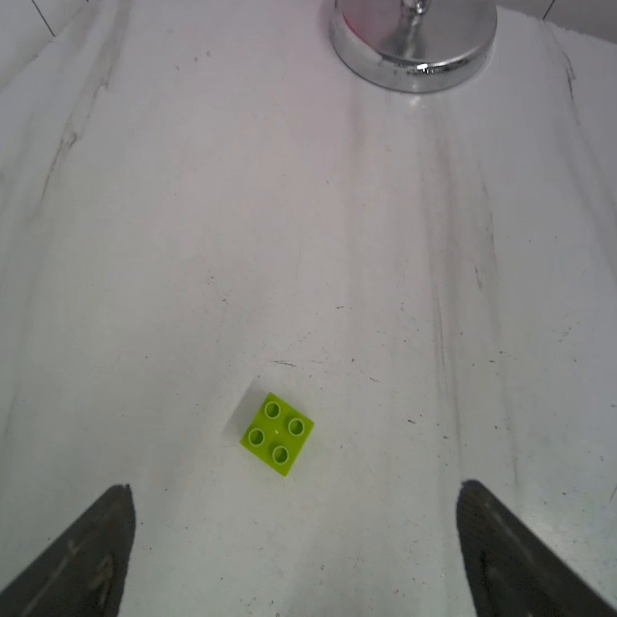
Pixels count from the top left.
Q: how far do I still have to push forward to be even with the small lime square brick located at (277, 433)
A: approx. 8.9 centimeters
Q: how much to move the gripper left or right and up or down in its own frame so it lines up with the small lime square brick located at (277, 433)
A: left by 0.5 centimeters / down by 7.5 centimeters
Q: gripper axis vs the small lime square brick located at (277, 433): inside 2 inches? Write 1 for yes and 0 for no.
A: 0
